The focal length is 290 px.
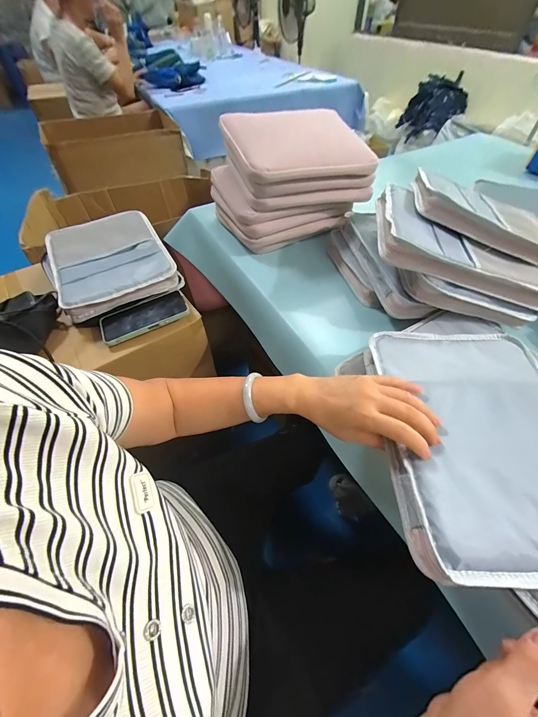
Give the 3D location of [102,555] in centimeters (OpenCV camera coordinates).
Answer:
(-11.5, 13.6, 19.9)

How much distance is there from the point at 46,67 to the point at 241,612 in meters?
2.27

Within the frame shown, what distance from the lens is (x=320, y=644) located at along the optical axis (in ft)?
1.49

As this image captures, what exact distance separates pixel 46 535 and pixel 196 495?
1.158ft

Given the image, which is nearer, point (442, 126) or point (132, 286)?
point (132, 286)

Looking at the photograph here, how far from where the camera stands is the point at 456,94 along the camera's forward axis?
196.8 centimetres

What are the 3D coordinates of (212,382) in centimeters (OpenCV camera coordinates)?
(-7.7, 3.4, 39.5)

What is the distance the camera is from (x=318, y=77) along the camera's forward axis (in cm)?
178.1

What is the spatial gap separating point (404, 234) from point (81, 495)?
1.636ft

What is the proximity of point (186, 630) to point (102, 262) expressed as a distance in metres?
0.61

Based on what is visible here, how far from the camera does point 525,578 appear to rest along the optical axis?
24.5 centimetres

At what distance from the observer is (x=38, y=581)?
16.2 centimetres

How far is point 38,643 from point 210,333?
90.4cm

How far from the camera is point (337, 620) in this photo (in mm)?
472

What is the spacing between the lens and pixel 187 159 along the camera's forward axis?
1.42 meters

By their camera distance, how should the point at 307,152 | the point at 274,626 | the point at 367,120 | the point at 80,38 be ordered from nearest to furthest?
the point at 274,626 → the point at 307,152 → the point at 80,38 → the point at 367,120

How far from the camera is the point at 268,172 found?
20.28 inches

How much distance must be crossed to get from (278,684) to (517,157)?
1544 millimetres

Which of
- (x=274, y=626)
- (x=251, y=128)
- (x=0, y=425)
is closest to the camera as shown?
(x=0, y=425)

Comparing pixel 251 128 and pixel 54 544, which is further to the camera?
pixel 251 128

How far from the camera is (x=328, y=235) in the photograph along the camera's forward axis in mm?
666

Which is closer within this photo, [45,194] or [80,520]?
[80,520]

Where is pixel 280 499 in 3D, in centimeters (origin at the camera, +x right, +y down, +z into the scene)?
(2.5, 29.5, 60.3)
